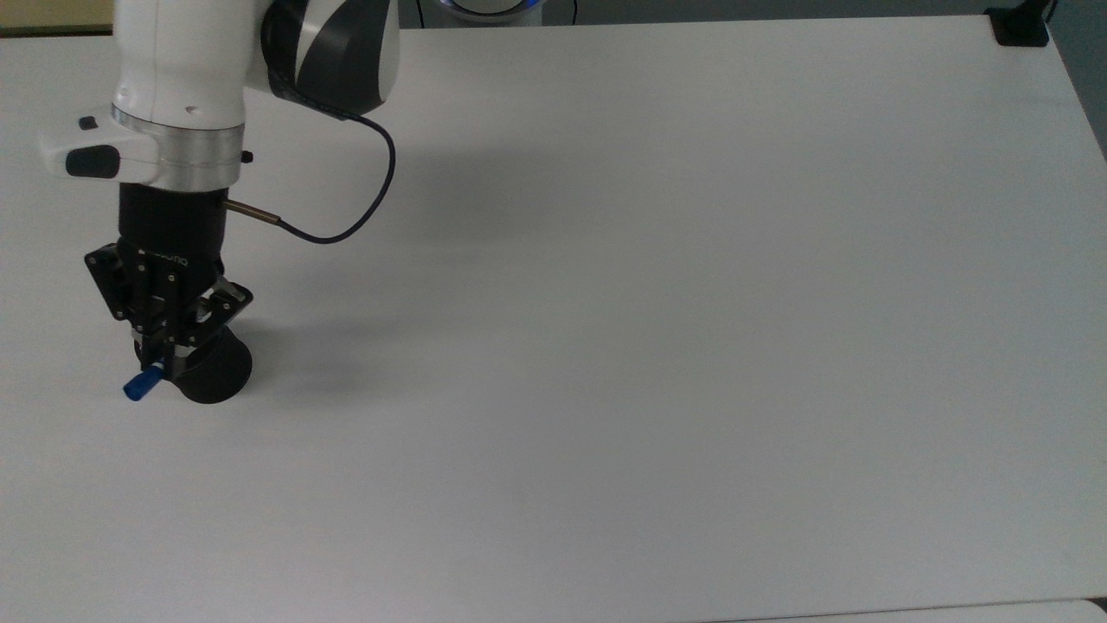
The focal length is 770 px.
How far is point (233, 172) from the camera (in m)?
0.57
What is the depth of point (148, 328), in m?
0.63
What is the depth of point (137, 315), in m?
0.62
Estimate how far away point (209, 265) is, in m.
0.59
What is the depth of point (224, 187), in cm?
59.5
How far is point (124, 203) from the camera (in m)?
0.56
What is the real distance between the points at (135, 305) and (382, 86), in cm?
26.1
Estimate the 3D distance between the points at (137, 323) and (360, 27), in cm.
29.7
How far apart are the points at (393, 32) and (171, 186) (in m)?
0.20
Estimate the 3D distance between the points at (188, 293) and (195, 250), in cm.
4.5
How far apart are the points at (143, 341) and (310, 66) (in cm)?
26.4
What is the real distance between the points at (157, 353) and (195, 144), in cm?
21.2
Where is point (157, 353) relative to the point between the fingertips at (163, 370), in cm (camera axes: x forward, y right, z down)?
-0.3, -0.3, -1.5
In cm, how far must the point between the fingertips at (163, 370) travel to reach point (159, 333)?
3.4
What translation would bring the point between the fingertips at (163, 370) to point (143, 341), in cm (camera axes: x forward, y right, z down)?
-2.3, -0.4, -2.6
